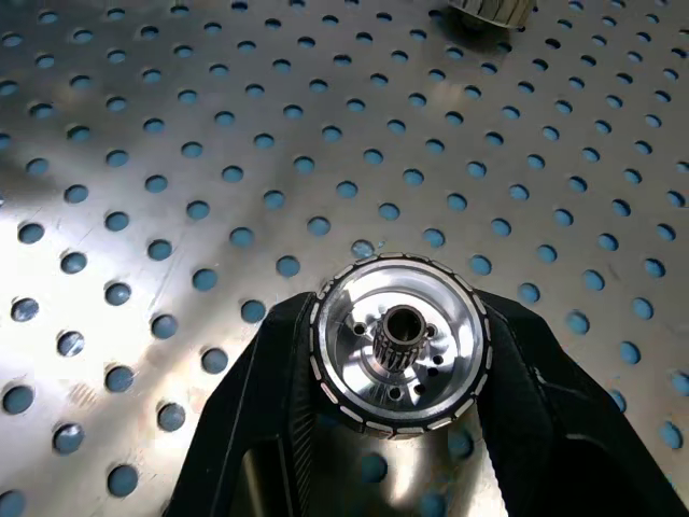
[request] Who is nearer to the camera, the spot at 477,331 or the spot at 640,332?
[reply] the spot at 477,331
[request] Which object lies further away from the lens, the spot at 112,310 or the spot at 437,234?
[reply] the spot at 437,234
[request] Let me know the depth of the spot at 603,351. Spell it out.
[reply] one hundred twenty millimetres
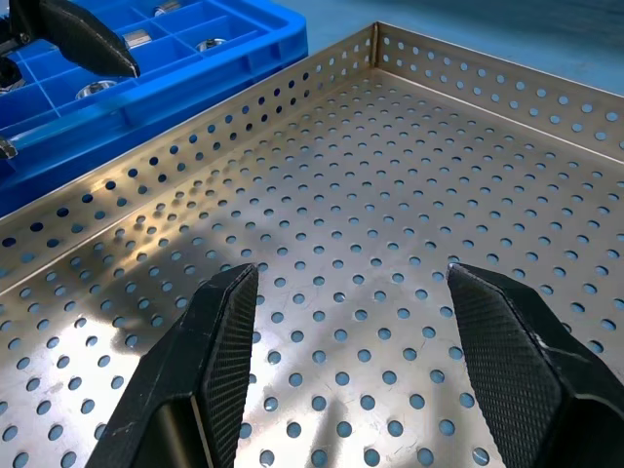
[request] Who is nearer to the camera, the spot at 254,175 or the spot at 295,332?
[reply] the spot at 295,332
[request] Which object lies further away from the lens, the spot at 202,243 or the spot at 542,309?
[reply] the spot at 202,243
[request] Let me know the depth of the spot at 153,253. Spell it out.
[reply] two hundred twenty-nine millimetres
